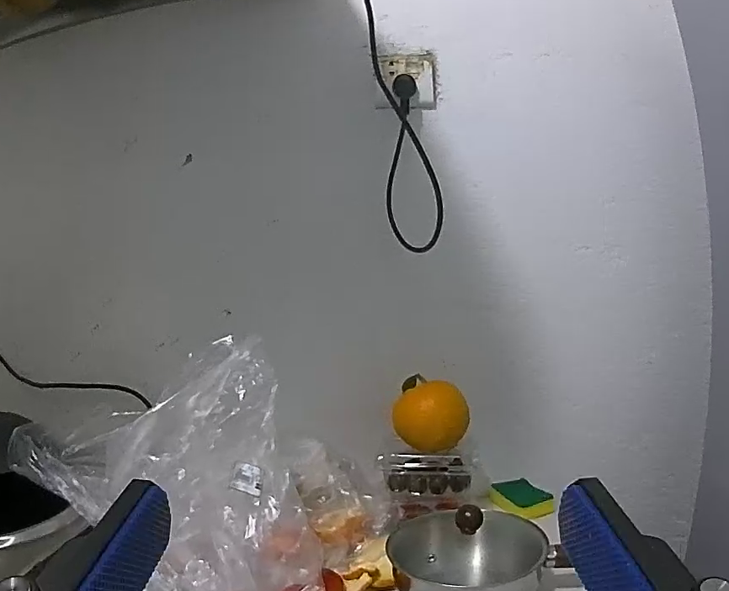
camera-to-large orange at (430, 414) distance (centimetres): 61.0
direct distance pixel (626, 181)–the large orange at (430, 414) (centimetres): 48.6
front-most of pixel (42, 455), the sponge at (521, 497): pixel (42, 455)
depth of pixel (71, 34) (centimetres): 75.1
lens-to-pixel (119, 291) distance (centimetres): 75.0
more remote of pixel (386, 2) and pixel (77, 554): pixel (386, 2)
